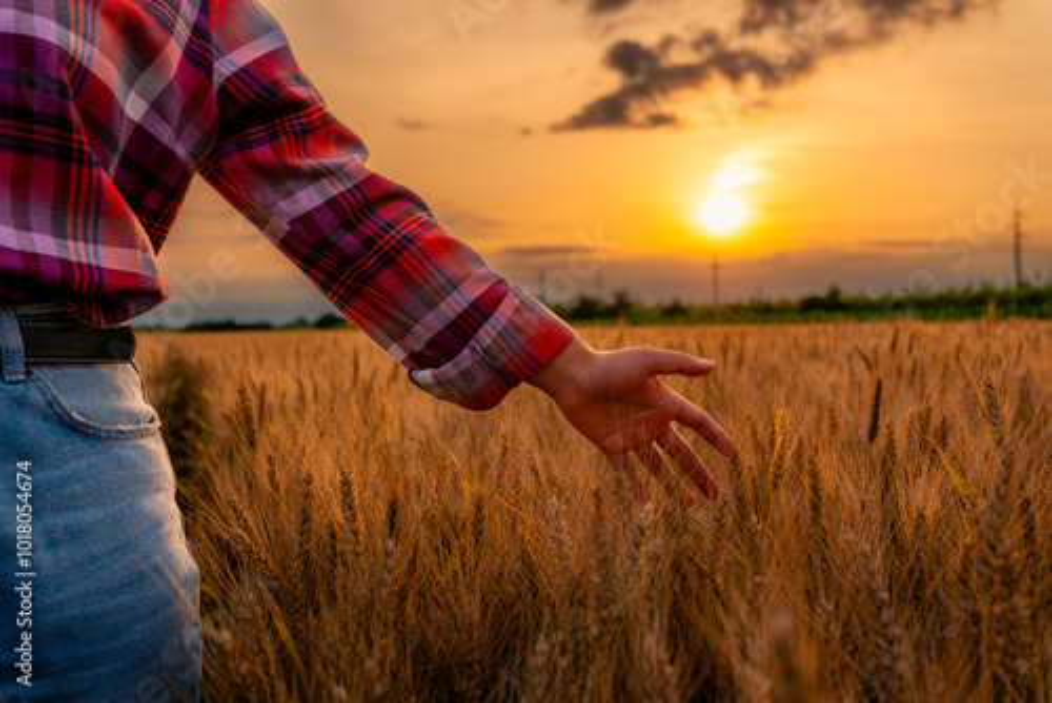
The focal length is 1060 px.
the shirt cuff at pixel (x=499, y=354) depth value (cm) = 84.5
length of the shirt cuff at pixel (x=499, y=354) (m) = 0.115
